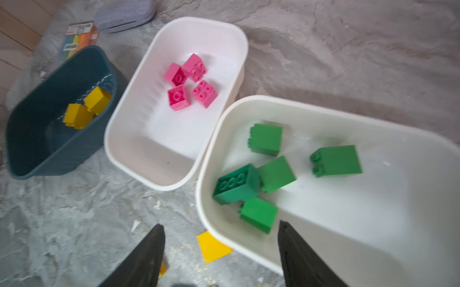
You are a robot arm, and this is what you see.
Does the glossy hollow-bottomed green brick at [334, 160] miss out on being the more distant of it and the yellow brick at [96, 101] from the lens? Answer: Yes
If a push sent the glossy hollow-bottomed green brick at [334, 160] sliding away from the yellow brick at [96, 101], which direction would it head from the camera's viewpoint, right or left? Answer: Right
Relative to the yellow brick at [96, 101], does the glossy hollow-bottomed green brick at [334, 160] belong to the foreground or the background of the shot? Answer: The foreground
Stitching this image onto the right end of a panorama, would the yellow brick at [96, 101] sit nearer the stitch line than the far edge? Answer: Yes
